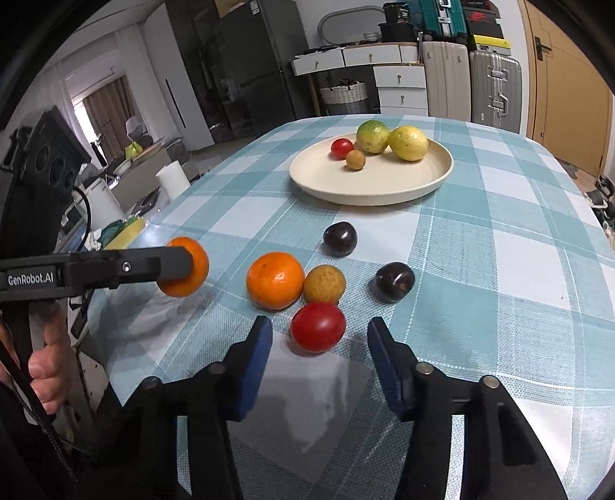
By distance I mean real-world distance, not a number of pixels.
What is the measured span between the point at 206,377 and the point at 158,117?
142.69 inches

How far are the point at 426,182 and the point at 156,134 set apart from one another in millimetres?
3525

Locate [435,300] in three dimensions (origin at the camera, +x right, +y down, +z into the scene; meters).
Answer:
(0.077, 0.023, 0.143)

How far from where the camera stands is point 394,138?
0.825ft

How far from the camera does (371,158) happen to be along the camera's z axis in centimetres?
29.3

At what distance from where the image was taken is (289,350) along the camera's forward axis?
0.143 m

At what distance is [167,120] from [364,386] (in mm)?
3665

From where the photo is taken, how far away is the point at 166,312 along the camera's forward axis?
7.49 inches

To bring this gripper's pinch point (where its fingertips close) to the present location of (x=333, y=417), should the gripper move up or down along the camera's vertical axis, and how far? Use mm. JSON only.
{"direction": "down", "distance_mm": 45}

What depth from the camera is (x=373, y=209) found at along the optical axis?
0.725ft

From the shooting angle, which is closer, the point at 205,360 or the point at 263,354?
the point at 263,354

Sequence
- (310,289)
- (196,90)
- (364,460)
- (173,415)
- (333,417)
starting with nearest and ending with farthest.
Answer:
(173,415) < (364,460) < (333,417) < (310,289) < (196,90)

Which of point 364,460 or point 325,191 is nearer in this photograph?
point 364,460

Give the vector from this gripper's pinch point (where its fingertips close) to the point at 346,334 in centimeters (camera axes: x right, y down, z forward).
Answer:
(1.6, 0.6, 1.3)

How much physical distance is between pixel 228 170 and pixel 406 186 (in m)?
0.341

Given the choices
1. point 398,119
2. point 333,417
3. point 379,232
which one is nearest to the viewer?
point 333,417

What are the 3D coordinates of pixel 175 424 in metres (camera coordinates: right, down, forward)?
(-0.052, 0.057, 0.060)

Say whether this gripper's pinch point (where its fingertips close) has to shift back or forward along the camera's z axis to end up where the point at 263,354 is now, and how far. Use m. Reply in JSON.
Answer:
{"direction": "back", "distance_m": 0.026}

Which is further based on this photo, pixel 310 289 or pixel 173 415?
pixel 310 289

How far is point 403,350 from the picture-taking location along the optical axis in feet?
0.296

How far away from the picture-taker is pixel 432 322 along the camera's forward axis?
13.3 cm

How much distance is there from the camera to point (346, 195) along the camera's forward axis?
0.201 meters

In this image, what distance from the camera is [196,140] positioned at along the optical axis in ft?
8.215

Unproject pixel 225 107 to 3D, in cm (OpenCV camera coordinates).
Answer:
(-101.3, -172.0, 199.2)

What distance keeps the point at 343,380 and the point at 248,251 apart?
14.9 centimetres

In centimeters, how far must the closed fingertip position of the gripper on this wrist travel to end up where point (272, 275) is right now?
4.7

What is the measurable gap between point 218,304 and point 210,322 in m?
0.018
